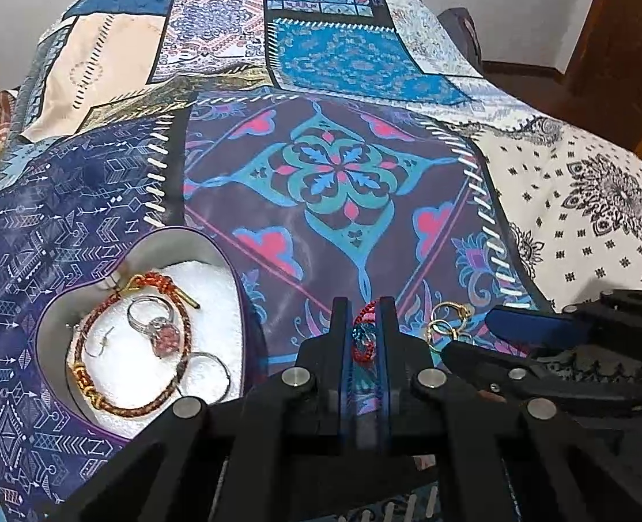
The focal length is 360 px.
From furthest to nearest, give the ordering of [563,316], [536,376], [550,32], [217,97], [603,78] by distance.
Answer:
[550,32]
[603,78]
[217,97]
[563,316]
[536,376]

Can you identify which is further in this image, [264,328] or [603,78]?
[603,78]

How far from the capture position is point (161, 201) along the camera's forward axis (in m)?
0.191

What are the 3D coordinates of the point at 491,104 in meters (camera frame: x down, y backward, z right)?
(-0.205, -0.395, 0.224)

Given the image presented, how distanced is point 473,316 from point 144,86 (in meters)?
0.448

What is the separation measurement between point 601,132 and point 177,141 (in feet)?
6.751

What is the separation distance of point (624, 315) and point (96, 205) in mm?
287

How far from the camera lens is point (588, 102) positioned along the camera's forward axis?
1399 mm

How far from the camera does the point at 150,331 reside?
0.133m

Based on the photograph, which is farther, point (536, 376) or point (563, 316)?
point (563, 316)

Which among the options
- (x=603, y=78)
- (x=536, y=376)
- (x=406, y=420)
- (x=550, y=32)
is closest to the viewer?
(x=406, y=420)

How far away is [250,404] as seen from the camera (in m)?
0.076

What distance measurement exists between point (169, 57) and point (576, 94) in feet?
6.837

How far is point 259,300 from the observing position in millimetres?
173

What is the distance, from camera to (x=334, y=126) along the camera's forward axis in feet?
0.759

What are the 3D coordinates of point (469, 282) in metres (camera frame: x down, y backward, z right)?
(0.014, -0.190, 0.085)

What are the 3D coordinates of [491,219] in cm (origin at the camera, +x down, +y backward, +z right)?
(-2.5, -20.7, 10.9)

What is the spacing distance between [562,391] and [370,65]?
1.591 ft

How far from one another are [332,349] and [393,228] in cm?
11.1

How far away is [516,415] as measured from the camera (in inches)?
2.56

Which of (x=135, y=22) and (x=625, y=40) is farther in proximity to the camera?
(x=625, y=40)

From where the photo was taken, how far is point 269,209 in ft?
0.614

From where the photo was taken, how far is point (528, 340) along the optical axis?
0.157 metres
